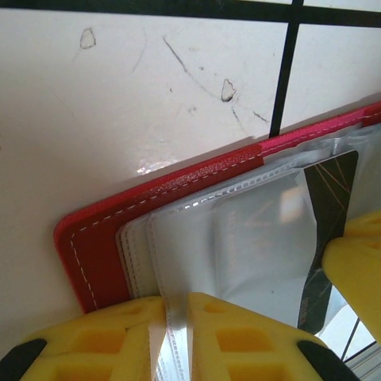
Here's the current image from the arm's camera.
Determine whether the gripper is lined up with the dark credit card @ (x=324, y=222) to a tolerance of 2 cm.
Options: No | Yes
No
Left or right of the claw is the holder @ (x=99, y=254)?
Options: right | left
left
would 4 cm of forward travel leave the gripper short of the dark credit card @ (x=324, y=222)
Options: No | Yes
No
